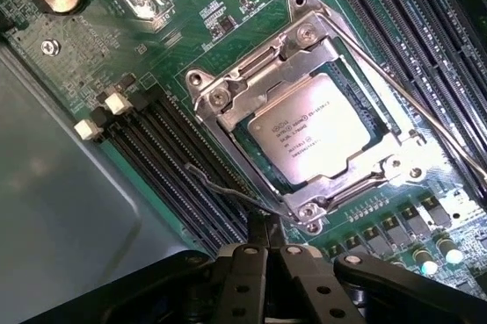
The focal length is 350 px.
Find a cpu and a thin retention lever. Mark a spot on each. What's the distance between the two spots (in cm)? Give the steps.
Cpu: at (321, 136), depth: about 15.2 cm
Thin retention lever: at (441, 130), depth: about 14.8 cm
Offset across the image: about 5.1 cm
Depth offset = 15.2 - 14.8 = 0.4 cm
Straight-line distance = sqrt(offset across the image^2 + depth offset^2) = sqrt(5.1^2 + 0.4^2) = 5.1 cm
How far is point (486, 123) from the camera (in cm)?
14.6
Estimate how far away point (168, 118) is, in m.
0.161
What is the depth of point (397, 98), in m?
0.148
